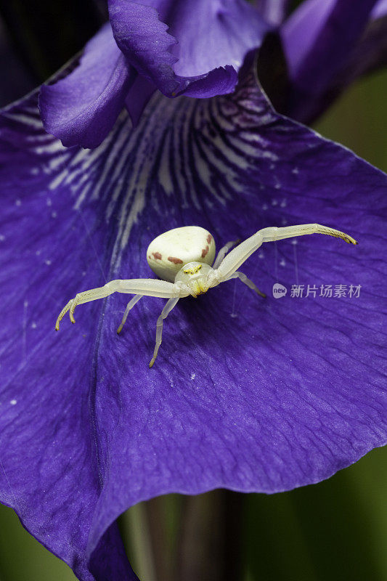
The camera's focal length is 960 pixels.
Input: Tell me how long the white crab spider is, end to end. Tell me briefly.
Output: Roughly 2.5 cm.
